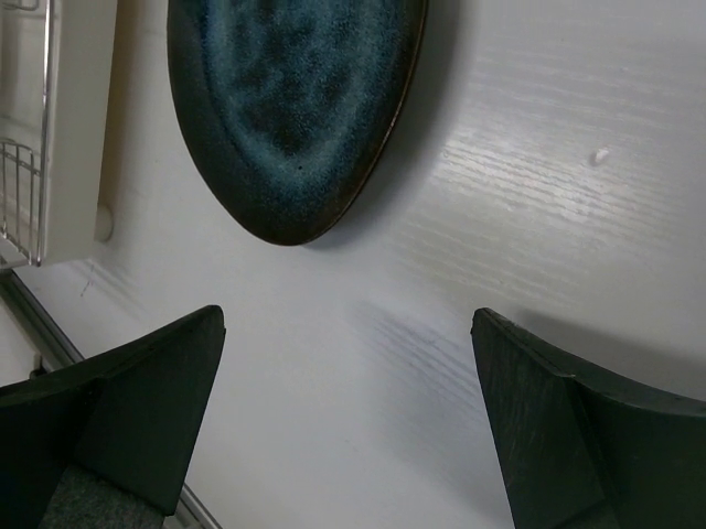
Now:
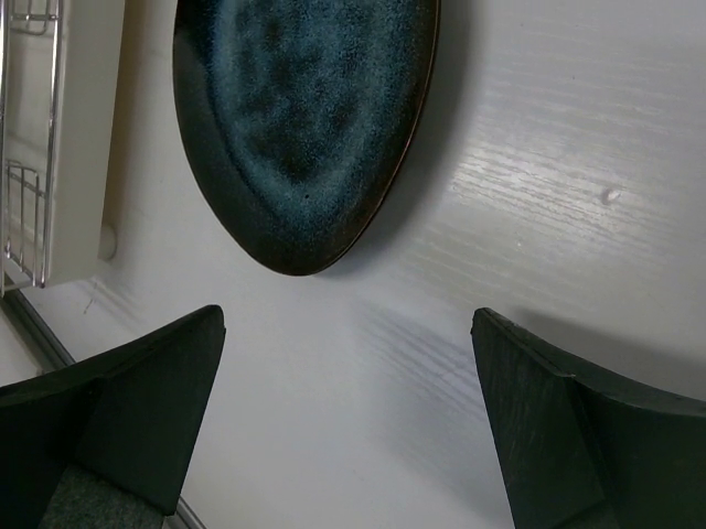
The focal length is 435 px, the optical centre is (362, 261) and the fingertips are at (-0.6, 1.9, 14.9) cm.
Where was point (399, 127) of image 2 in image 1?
[390, 93]
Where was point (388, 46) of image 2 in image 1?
[380, 14]
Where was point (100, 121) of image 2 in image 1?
[95, 101]
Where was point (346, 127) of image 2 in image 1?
[339, 97]
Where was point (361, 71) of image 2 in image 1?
[353, 40]
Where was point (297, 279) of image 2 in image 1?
[289, 249]
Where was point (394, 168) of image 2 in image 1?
[385, 134]
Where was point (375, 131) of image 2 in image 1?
[367, 100]
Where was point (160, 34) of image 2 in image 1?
[154, 12]
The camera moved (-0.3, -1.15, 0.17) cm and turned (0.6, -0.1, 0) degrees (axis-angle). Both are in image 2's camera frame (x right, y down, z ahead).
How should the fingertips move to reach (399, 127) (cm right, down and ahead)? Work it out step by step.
Same point in image 1: (390, 93)
Lens distortion: small
With the camera's turn undone = (390, 93) rotated by (-0.6, 0.1, 0) degrees = (391, 98)
Disparity in y = 98 - 127 = -29 px
Pixels from centre = 98 - 261 = -163 px
Depth = (focal length * move down - pixels from centre * move ahead) / disparity = (435 * (-1.15) - (-163) * 0.17) / (-29) = (-500.25 - (-27.71)) / (-29) = -472.54 / (-29) = 16.3 cm
Right of the camera = (x - centre x) * depth / focal length = (399 - 362) * 16.3 / 435 = 1.4 cm
Down from the camera = (y - centre y) * depth / focal length = (127 - 261) * 16.3 / 435 = -5.0 cm
Offset = (right, down, depth) - fingertips = (1.4, -5.0, 16.3) - (-0.6, 1.9, 14.9) = (2.0, -6.9, 1.4) cm
Between the fingers? no
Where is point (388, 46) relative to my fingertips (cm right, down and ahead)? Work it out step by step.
Same point in image 1: (380, 14)
Lens distortion: small
With the camera's turn undone = (380, 14) rotated by (-0.6, 0.1, 0) degrees = (381, 20)
Disparity in y = 20 - 46 = -26 px
Pixels from centre = 20 - 261 = -241 px
Depth = (focal length * move down - pixels from centre * move ahead) / disparity = (435 * (-1.15) - (-241) * 0.17) / (-26) = (-500.25 - (-40.97)) / (-26) = -459.28 / (-26) = 17.7 cm
Right of the camera = (x - centre x) * depth / focal length = (388 - 362) * 17.7 / 435 = 1.1 cm
Down from the camera = (y - centre y) * depth / focal length = (46 - 261) * 17.7 / 435 = -8.7 cm
Offset = (right, down, depth) - fingertips = (1.1, -8.7, 17.7) - (-0.6, 1.9, 14.9) = (1.7, -10.6, 2.8) cm
Between the fingers? no
